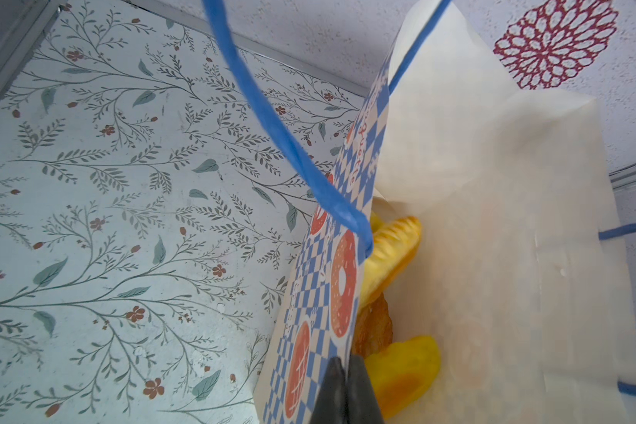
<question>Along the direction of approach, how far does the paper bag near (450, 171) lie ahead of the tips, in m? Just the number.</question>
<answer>0.193</answer>
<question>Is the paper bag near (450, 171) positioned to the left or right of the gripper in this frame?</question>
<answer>right</answer>
